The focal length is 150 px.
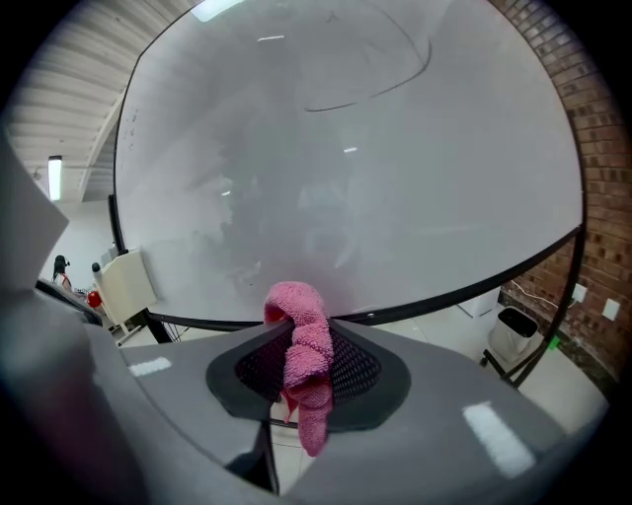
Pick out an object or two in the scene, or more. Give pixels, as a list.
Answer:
- cloth (301, 345)

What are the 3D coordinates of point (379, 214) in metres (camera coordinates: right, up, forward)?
(0.139, 0.074, 0.297)

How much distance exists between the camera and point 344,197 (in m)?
0.300

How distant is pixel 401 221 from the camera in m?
0.293

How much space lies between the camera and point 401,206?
0.944ft

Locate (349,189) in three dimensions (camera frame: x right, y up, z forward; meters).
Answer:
(0.074, 0.124, 0.295)

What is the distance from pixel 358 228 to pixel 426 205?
0.535 feet

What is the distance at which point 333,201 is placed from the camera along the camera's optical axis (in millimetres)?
304

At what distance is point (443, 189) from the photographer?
0.870ft

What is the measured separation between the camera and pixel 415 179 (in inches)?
10.71

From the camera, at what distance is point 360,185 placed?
0.954ft

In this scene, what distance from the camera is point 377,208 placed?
0.295 metres
